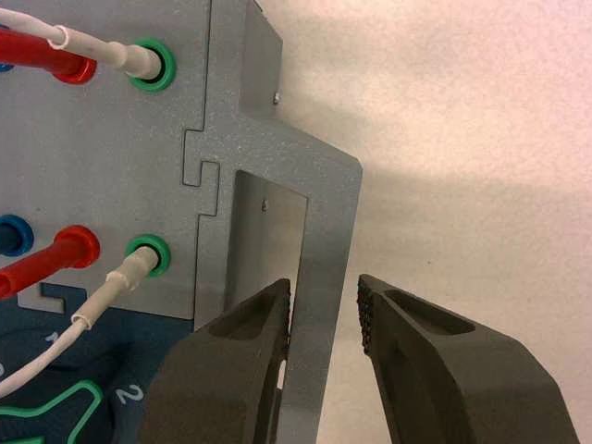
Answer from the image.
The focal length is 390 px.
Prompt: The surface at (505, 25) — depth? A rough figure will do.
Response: 18 centimeters from the camera.

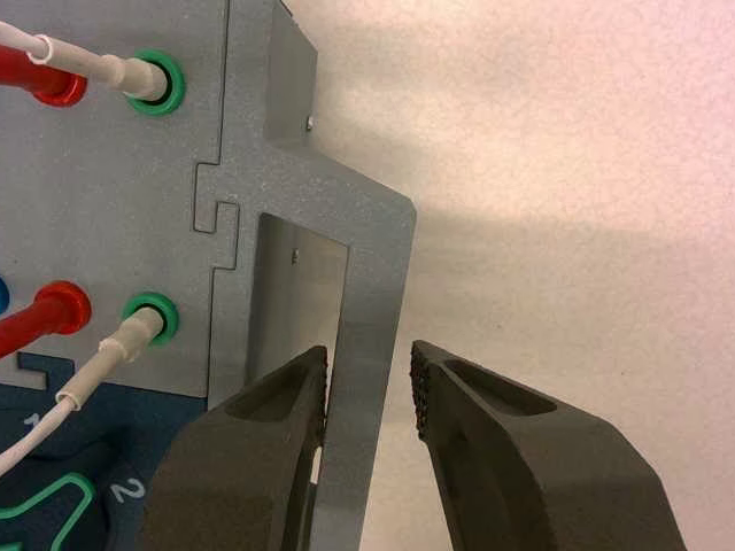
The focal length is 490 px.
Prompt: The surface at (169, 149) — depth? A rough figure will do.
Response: 11 centimeters from the camera.

